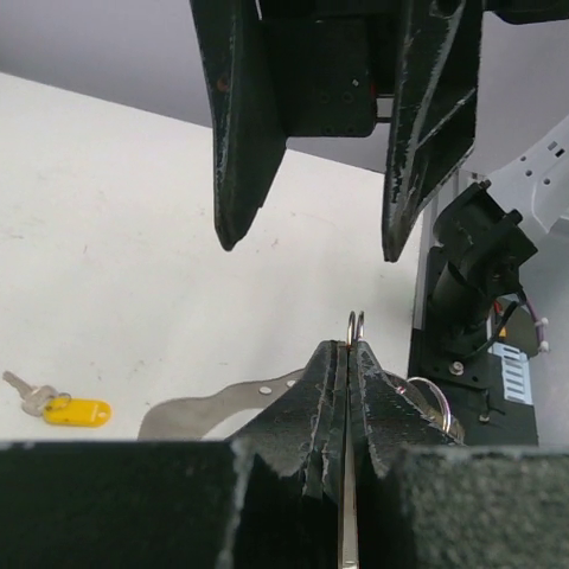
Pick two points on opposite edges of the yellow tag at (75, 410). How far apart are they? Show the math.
True size ≈ 4.9 cm
Edge pixels: (44, 409), (110, 413)
Size in the image = √((110 − 44)² + (413 − 409)²) = 66 px
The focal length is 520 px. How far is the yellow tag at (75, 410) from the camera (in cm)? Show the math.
Distance from the camera = focal length × true size / size in the image = 520 × 4.9 / 66 = 38.6 cm
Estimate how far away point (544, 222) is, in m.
0.46
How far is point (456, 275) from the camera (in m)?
0.51
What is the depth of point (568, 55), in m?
0.65
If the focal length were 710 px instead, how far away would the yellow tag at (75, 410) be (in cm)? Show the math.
Distance from the camera = focal length × true size / size in the image = 710 × 4.9 / 66 = 52.7 cm
